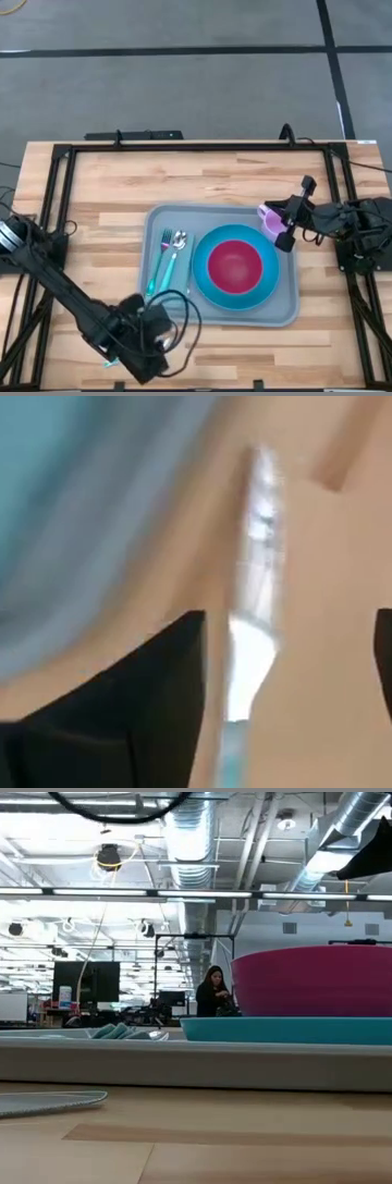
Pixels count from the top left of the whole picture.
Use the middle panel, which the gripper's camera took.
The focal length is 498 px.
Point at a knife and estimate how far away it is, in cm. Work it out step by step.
Pixel: (256, 542)
Endpoints: (229, 630), (279, 635)
Size in the image = √((279 − 229)² + (635 − 630)²) = 50 px
Physical size ≈ 2.1 cm
Distance = focal length × physical size / size in the image = 498 × 2.1 / 50 = 20.9 cm
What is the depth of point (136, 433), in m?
0.20
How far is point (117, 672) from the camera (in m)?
0.07
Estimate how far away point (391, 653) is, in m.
0.10
